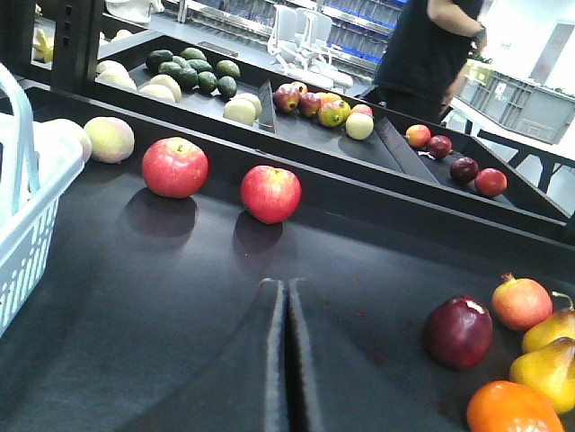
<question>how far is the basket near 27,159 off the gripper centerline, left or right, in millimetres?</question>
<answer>left: 175 mm</answer>
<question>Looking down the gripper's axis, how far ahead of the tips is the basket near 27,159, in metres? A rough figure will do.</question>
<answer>approximately 0.20 m</answer>
